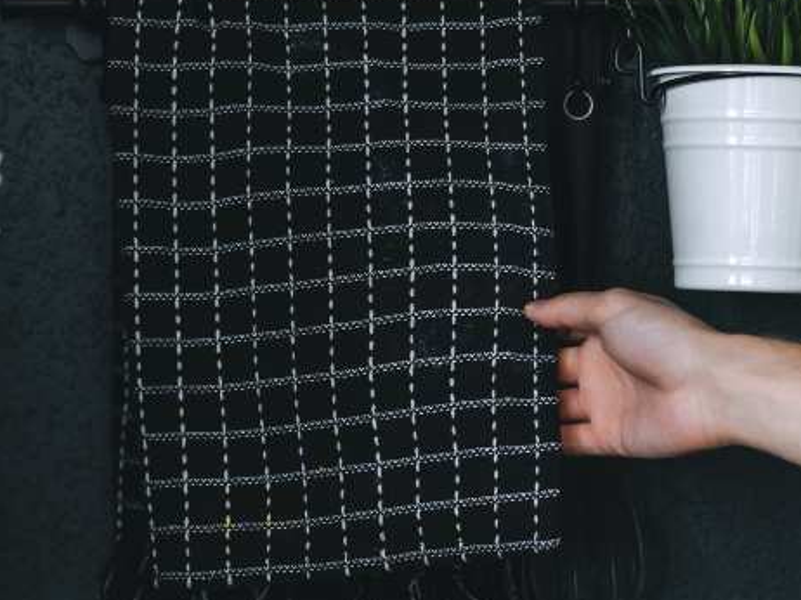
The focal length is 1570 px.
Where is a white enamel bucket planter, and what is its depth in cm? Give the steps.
Pixel: (758, 174)
Edge pixels: (753, 288), (765, 66)
Span in the image = sqrt((765 - 753)**2 + (288 - 66)**2) = 222 px
Physical span ~ 12.3 cm
Distance from the camera = focal length * physical span / span in the image = 1570 * 12.3 / 222 = 87.0 cm
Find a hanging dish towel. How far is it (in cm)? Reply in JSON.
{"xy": [328, 278], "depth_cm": 91.0}
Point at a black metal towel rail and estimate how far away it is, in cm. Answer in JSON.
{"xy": [581, 2], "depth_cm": 93.6}
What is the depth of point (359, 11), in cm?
92.6
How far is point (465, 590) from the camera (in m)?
0.946
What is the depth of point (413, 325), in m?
0.910
